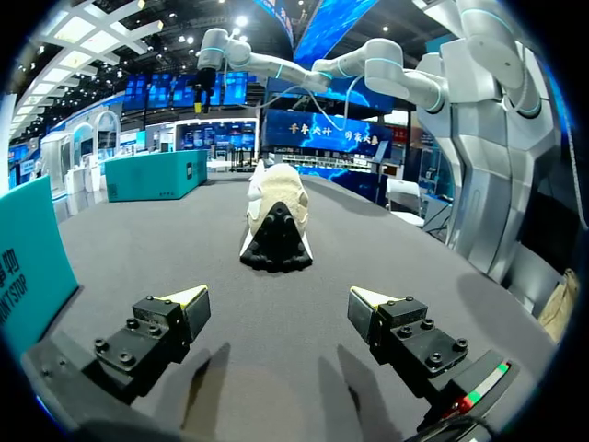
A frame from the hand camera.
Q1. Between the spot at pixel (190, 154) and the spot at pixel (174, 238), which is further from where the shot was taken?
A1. The spot at pixel (190, 154).

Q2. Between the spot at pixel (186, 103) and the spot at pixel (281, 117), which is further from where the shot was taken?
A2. The spot at pixel (186, 103).

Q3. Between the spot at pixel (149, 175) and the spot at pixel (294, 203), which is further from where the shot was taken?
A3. The spot at pixel (149, 175).

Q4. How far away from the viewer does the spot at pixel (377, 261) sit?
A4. 10.2 inches.

